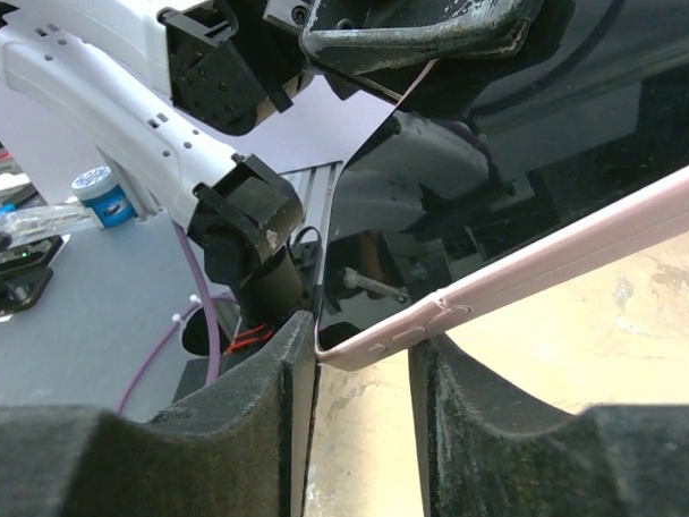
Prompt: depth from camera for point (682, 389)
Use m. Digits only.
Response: 0.31

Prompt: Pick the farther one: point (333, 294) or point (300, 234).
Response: point (300, 234)

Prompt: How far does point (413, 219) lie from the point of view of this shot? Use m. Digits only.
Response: 0.12

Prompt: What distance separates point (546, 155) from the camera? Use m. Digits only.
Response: 0.09

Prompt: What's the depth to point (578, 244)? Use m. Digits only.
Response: 0.08

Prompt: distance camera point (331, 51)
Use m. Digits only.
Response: 0.15

